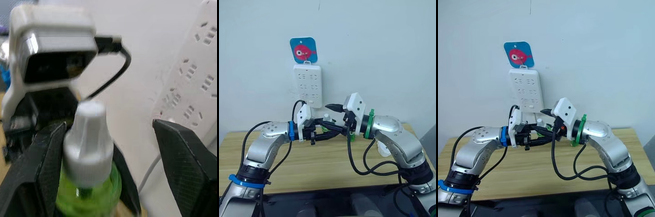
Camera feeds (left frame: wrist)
Query: How far away from the viewer does the spot at (93, 114) sit? Give it in meters.
Result: 0.082m
Query: How far away from the viewer does the white ribbed cap at (86, 136) sit? Give it in meters.
Result: 0.082m
Query: How far away from the viewer does the spot at (198, 31) sit? Give it in meters.
Result: 0.208m
Query: How far away from the viewer does the spot at (209, 42) sit? Give it in meters.
Result: 0.198m
Query: How far away from the viewer does the spot at (54, 125) sit? Give it in meters.
Result: 0.093m
Query: How far away from the viewer does the spot at (192, 198) sit? Give it in meters.
Result: 0.068m
Query: Give me the depth of the spot at (182, 156). Give it in meters.
Result: 0.074m
Query: Compute the depth of the spot at (83, 105) in camera coordinates. Give it in meters.
Result: 0.086m
